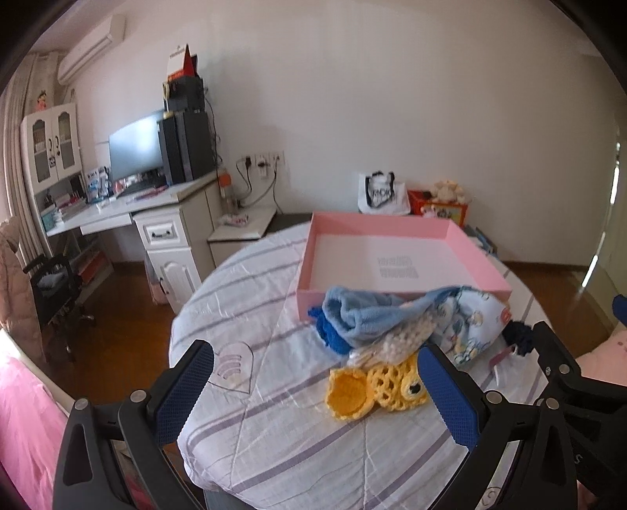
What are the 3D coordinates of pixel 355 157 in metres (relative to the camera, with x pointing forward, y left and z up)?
(1.212, -0.258, 0.648)

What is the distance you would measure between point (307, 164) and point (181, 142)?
27.29 inches

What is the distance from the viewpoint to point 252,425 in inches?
6.56

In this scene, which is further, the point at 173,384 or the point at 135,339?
the point at 135,339

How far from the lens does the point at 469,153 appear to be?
3.587ft

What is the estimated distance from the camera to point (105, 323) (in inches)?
42.53

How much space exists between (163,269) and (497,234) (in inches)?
85.58

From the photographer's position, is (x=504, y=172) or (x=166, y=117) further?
(x=504, y=172)

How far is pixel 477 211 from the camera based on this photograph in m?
1.293

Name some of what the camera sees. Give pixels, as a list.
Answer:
- blue cloth [360, 314]

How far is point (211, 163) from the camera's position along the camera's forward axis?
1.111 m

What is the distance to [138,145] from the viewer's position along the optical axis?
3.408 ft

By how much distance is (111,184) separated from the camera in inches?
47.63

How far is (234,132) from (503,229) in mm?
1942

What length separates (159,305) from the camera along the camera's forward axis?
4.048 feet

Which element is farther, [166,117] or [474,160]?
[474,160]

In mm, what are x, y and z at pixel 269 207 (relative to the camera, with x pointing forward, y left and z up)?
(1389, 241, 398)

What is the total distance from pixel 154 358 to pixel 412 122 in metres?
1.811
